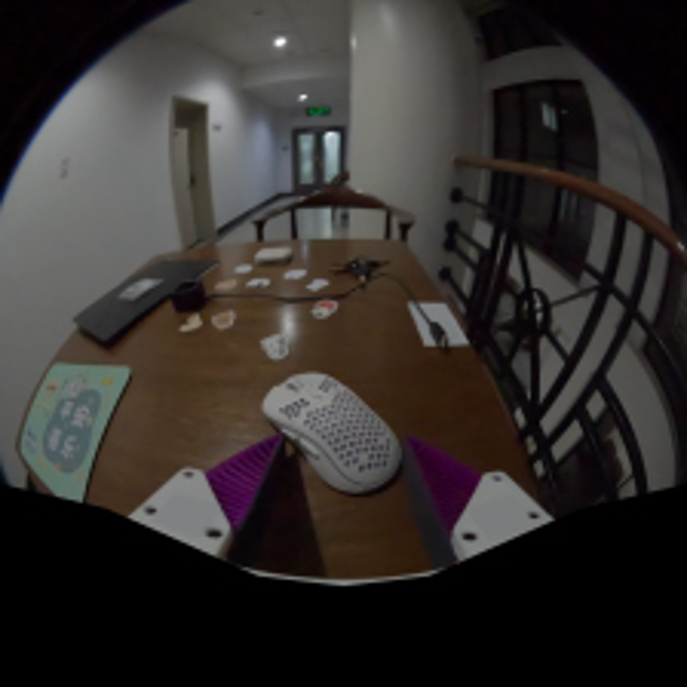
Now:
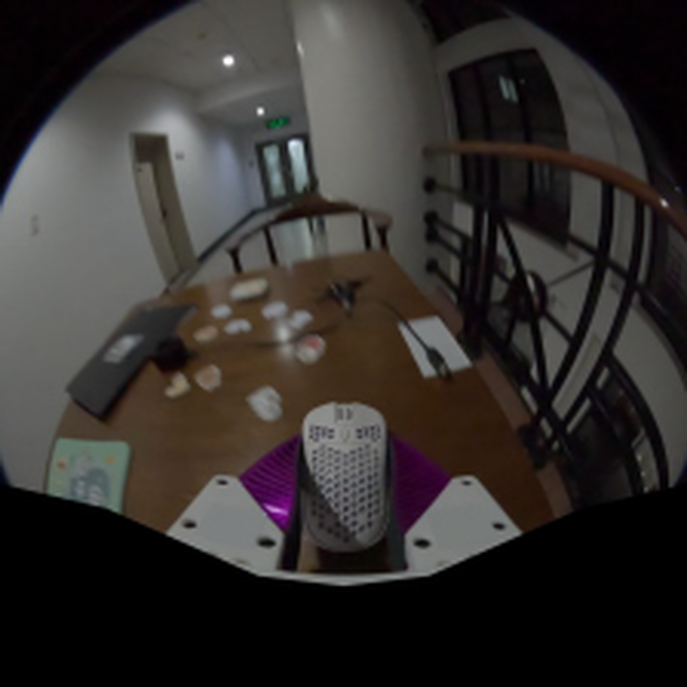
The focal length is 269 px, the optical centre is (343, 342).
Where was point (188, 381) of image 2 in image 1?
[203, 320]
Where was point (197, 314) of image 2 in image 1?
[219, 268]
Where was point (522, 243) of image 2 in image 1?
[536, 266]
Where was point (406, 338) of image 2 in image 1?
[413, 314]
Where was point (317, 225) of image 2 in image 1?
[340, 217]
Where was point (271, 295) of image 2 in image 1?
[293, 262]
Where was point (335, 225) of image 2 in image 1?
[359, 217]
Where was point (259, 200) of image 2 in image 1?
[286, 185]
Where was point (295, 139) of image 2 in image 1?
[333, 131]
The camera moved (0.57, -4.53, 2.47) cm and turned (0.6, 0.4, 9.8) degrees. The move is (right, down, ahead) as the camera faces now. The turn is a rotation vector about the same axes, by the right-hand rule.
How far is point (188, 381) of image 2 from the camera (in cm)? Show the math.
In image 1: (203, 320)
Lens distortion: too large to triangulate
Depth by eye ~ 31.7 cm
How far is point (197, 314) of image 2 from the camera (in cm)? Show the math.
In image 1: (219, 268)
Lens distortion: too large to triangulate
Depth by eye ~ 47.1 cm
